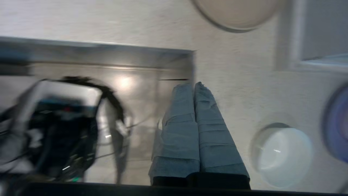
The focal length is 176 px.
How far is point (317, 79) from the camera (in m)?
0.392
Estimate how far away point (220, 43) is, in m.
0.337
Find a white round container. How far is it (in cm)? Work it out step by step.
Location: (283, 157)
Edge pixels: (260, 130), (304, 176)
Apparent span = √((304 − 260)² + (176 − 130)²) = 64 px
Real span ≈ 13.8 cm
Distance from the camera = focal length × real span ÷ apparent span = 176 × 13.8 ÷ 64 = 38.0 cm
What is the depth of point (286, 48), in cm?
33.1
